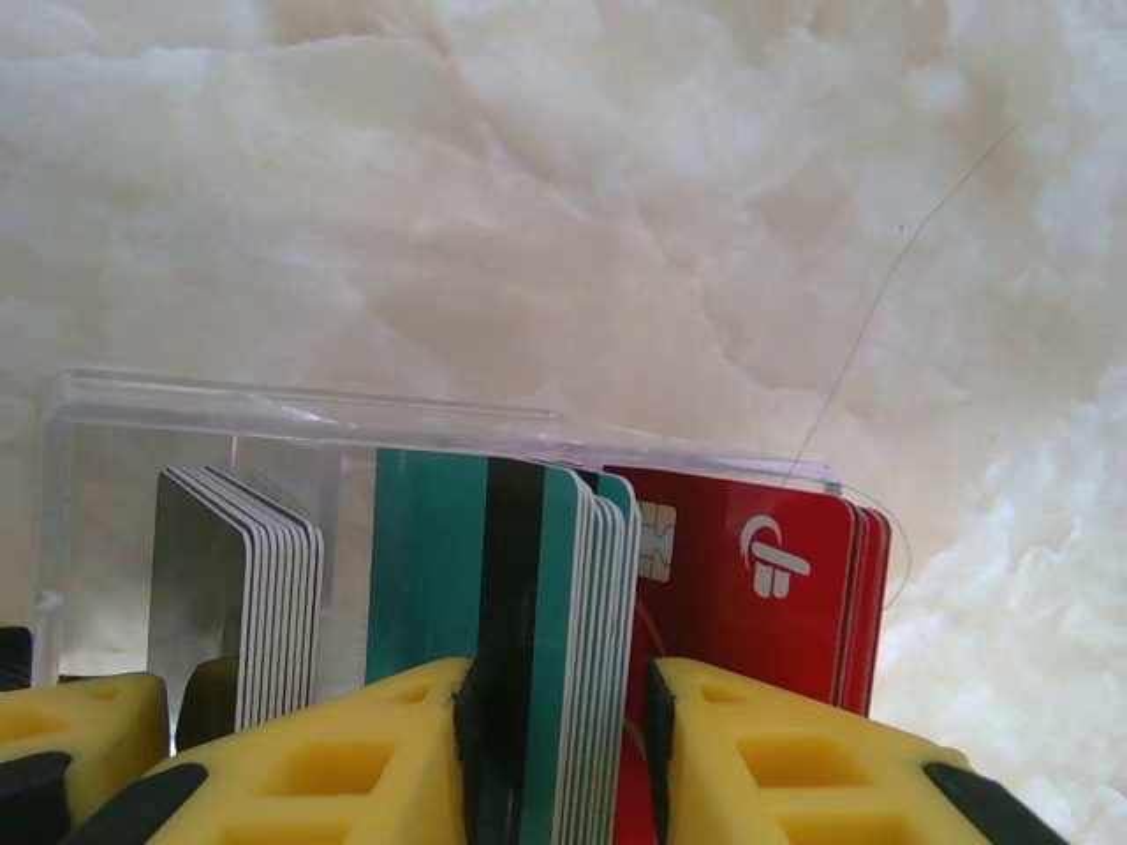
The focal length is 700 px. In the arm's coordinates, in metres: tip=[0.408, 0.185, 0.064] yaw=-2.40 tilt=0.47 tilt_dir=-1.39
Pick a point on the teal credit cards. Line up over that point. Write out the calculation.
Teal credit cards: pixel (432, 564)
Spot straight below the gripper: (568, 691)
Error right in the image ≈ -0.016 m
Error up in the image ≈ 0.015 m
Image right, in the arm's axes = (cos(yaw), sin(yaw)) = (cos(-2.40), sin(-2.40)) = (-0.737, -0.675)
Image up, in the arm's axes = (-sin(yaw), cos(yaw)) = (0.675, -0.737)
Move = error right × image right + error up × image up = -0.016 × (-0.737, -0.675) + 0.015 × (0.675, -0.737) = (0.022, 0.000) m
New position = tip + move = (0.408, 0.185) + (0.022, 0.000) = (0.430, 0.185) m
Length of the move = √(0.022² + 0.000²) = 0.022 m
Lined up to begin with (within 0.02 m)? 0.022 ≥ 0.02, so no
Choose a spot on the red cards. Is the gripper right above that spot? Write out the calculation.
Red cards: pixel (758, 564)
Spot straight below the gripper: (568, 691)
Error right in the image ≈ 0.025 m
Error up in the image ≈ 0.017 m
Image right, in the arm's axes = (cos(yaw), sin(yaw)) = (cos(-2.40), sin(-2.40)) = (-0.737, -0.675)
Image up, in the arm's axes = (-sin(yaw), cos(yaw)) = (0.675, -0.737)
Move = error right × image right + error up × image up = 0.025 × (-0.737, -0.675) + 0.017 × (0.675, -0.737) = (-0.007, -0.029) m
New position = tip + move = (0.408, 0.185) + (-0.007, -0.029) = (0.401, 0.156) m
Length of the move = √((-0.007)² + (-0.029)²) = 0.030 m
Lined up (within 0.02 m)? 0.030 ≥ 0.02, so no
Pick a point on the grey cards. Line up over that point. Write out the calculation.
Grey cards: pixel (247, 564)
Spot straight below the gripper: (568, 691)
Error right in the image ≈ -0.040 m
Error up in the image ≈ 0.020 m
Image right, in the arm's axes = (cos(yaw), sin(yaw)) = (cos(-2.40), sin(-2.40)) = (-0.737, -0.675)
Image up, in the arm's axes = (-sin(yaw), cos(yaw)) = (0.675, -0.737)
Move = error right × image right + error up × image up = -0.040 × (-0.737, -0.675) + 0.020 × (0.675, -0.737) = (0.043, 0.012) m
New position = tip + move = (0.408, 0.185) + (0.043, 0.012) = (0.451, 0.197) m
Length of the move = √(0.043² + 0.012²) = 0.045 m
Lined up to begin with (within 0.02 m)? 0.045 ≥ 0.02, so no
